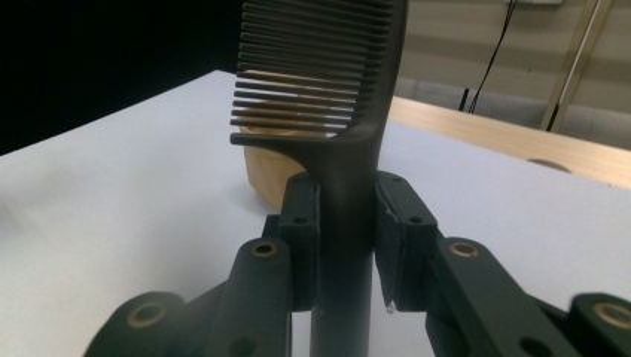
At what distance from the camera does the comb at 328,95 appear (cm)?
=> 8.7 cm
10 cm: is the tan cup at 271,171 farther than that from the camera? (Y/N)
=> Y
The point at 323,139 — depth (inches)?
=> 3.4 in
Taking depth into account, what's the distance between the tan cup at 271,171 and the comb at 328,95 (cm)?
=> 17.7 cm
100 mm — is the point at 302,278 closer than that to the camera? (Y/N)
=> Y
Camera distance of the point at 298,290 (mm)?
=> 76 mm
